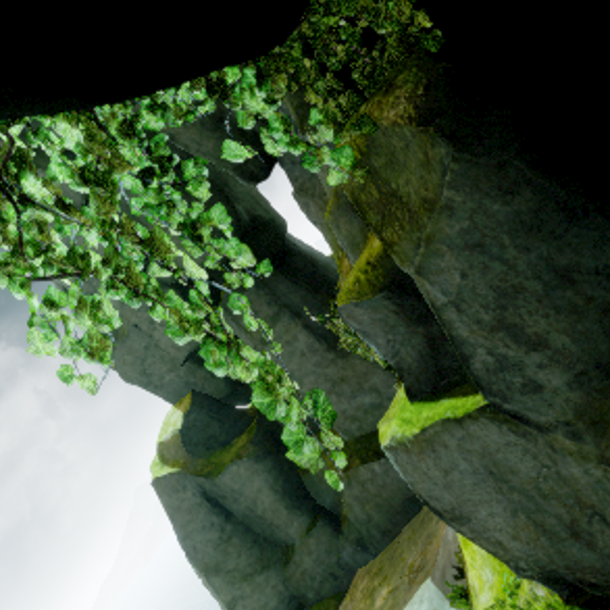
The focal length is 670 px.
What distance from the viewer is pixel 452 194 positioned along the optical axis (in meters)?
4.47

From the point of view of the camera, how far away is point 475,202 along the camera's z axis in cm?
443

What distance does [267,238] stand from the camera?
18.0 metres

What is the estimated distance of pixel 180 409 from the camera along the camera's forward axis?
816 inches

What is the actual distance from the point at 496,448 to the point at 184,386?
53.3ft

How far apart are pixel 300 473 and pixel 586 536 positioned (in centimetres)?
1401

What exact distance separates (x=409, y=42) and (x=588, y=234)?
7.16ft

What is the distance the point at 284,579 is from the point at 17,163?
55.8 ft

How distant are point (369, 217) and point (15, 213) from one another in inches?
106

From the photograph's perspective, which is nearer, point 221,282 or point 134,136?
point 134,136

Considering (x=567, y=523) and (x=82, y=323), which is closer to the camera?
(x=82, y=323)

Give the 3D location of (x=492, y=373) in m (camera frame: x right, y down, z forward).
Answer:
(1.30, 0.45, 5.04)

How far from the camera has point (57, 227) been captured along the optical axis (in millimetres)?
3773

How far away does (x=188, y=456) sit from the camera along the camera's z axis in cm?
1979

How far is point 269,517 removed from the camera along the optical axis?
61.0ft

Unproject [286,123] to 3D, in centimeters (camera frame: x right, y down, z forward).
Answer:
(-14, -129, 460)

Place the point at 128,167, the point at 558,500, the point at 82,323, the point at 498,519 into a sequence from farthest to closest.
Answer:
1. the point at 498,519
2. the point at 558,500
3. the point at 128,167
4. the point at 82,323

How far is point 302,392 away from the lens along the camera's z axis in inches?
686

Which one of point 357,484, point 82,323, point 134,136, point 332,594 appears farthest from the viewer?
point 332,594

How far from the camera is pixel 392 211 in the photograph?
5.03 m

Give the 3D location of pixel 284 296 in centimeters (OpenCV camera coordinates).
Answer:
(-60, -29, 1739)

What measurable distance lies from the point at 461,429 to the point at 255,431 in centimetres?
1435

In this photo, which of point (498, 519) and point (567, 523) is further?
point (498, 519)
